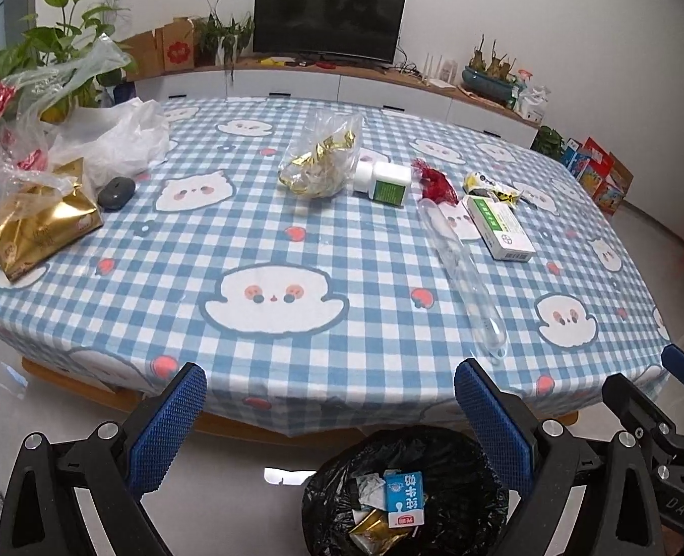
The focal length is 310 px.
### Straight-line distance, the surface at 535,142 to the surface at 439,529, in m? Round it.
1.95 meters

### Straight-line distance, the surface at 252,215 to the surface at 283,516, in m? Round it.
0.57 meters

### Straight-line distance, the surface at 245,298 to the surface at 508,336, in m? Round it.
0.25 meters

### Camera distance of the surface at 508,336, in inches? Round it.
11 inches

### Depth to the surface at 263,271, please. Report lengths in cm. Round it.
28 centimeters

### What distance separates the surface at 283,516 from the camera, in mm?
480 millimeters

